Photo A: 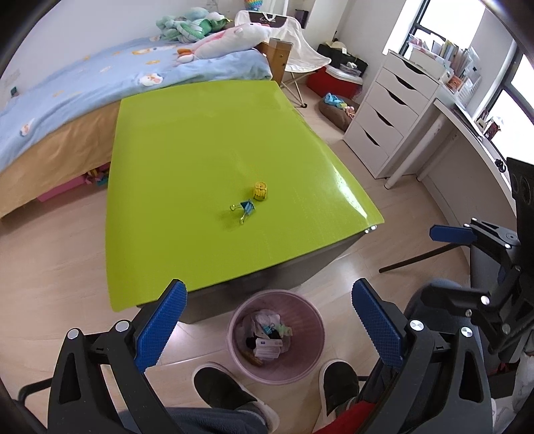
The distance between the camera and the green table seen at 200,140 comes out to 35.5 cm.
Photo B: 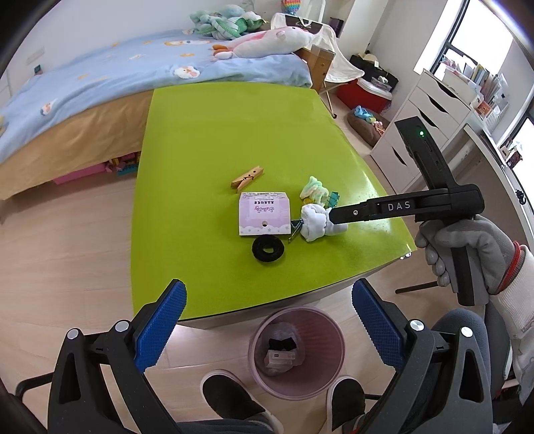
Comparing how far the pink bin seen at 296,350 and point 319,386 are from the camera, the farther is the pink bin seen at 296,350.
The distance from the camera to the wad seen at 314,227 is 25.2 cm.
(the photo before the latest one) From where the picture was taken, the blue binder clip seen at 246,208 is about 27.5 cm away.
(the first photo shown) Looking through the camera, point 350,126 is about 107.9 cm away.
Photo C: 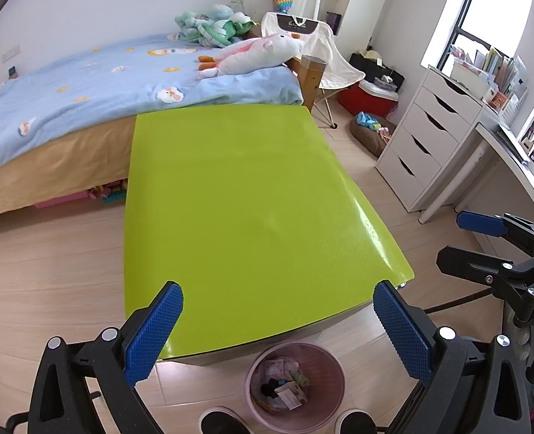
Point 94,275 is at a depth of 61.1 cm.
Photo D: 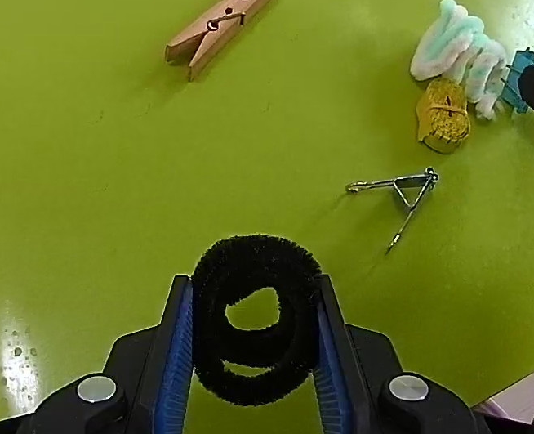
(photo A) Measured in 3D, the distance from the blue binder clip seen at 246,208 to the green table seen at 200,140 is 19.1 cm.
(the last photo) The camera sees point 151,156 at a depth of 18.5 cm.
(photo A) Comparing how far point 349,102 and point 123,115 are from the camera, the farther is point 349,102.
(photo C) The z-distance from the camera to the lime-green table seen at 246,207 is 38.8 cm.
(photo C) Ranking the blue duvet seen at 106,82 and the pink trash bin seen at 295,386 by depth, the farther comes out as the blue duvet.
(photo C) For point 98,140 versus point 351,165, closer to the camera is point 98,140.
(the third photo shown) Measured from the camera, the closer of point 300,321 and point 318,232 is point 300,321.
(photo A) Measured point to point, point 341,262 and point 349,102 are 136.8 cm apart.
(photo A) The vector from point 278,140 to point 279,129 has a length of 4.7 cm.
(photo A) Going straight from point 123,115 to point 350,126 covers 117.3 cm.
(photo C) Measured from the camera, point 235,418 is 42.4 cm away.
